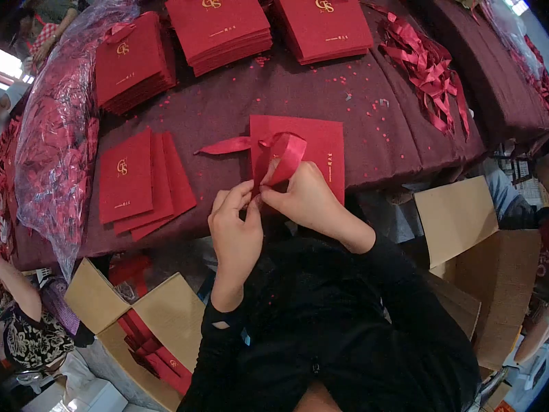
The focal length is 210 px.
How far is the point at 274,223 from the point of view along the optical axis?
364 mm

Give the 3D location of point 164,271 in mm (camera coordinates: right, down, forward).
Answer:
(-636, 377, 1062)

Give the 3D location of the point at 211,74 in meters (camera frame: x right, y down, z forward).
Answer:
(-0.110, -0.232, 0.306)

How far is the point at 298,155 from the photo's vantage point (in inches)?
8.44

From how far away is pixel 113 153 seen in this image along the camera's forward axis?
11.61 inches

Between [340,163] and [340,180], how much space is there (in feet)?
0.083

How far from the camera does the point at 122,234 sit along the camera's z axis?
11.66 inches

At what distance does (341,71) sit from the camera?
0.298 meters

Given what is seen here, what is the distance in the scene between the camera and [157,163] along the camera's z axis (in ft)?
0.961

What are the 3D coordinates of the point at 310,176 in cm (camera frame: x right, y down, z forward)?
(3.9, -3.3, 23.0)

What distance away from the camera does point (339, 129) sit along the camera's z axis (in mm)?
296

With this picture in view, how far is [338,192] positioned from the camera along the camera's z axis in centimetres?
29.6

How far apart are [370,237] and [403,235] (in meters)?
1.027

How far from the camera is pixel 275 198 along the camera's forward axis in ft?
0.808
